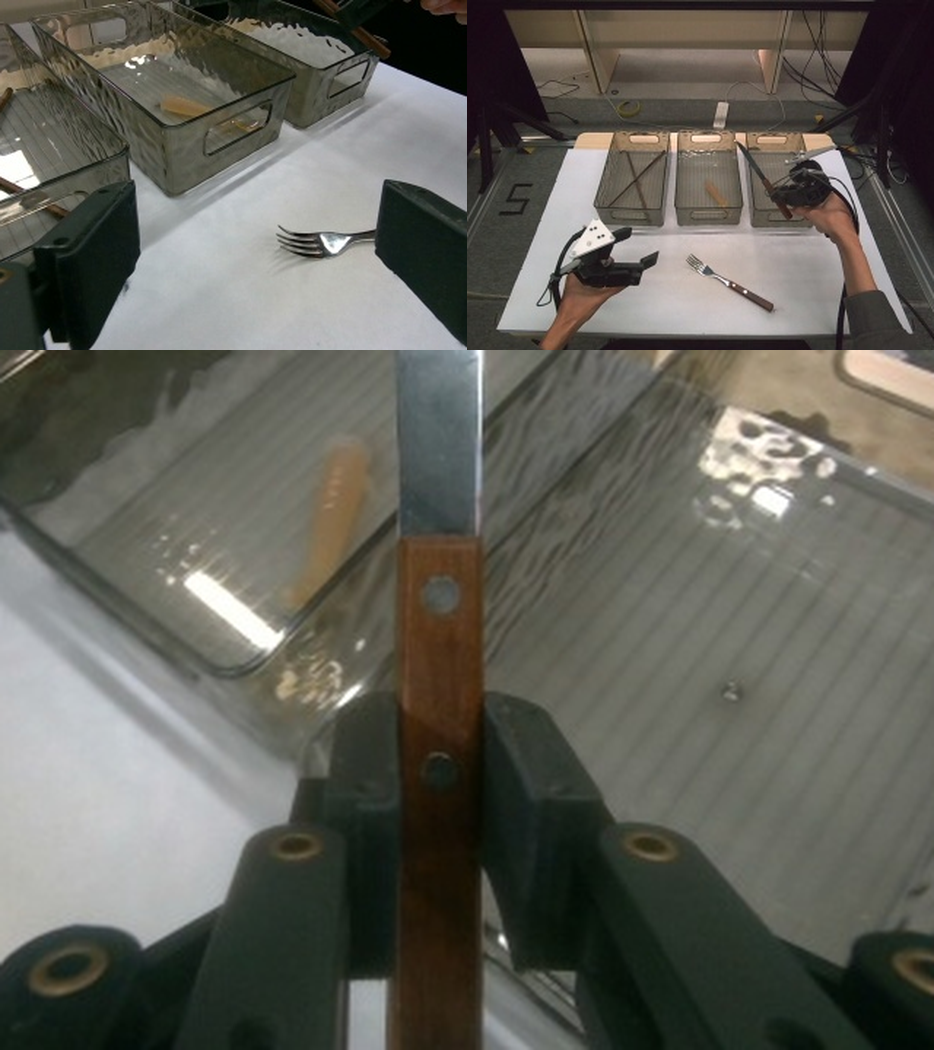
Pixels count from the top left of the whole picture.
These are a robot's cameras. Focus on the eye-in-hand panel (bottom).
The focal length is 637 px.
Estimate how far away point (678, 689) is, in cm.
22.9
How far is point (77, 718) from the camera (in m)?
0.25
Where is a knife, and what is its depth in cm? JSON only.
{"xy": [439, 642], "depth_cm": 8.7}
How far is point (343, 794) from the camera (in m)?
0.07
